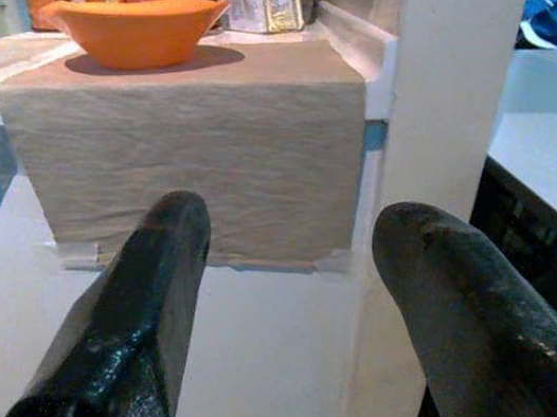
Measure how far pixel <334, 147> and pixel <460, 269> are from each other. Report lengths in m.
approx. 0.333 metres
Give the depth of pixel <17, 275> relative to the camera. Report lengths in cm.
approx. 49.6 centimetres
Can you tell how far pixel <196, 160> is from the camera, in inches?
approx. 15.9 inches
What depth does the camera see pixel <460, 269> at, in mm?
approx. 71 millimetres
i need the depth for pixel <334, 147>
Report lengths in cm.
approx. 39.6 centimetres
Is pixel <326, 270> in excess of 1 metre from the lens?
no
